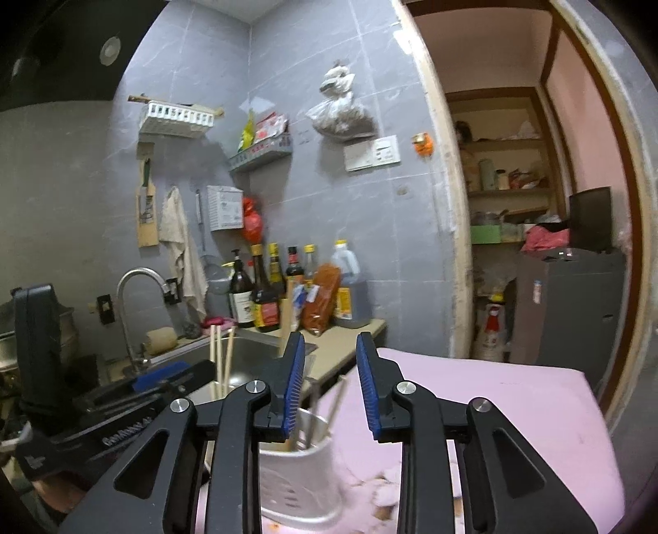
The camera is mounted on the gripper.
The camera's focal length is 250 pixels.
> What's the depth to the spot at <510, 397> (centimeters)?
around 28.5 cm
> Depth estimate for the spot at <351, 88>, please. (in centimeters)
around 61.4 cm
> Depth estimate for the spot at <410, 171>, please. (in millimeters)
around 645 mm
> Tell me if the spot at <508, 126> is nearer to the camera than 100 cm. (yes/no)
no
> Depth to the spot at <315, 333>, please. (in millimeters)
around 705 mm
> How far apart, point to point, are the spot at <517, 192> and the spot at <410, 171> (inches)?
around 56.2 in
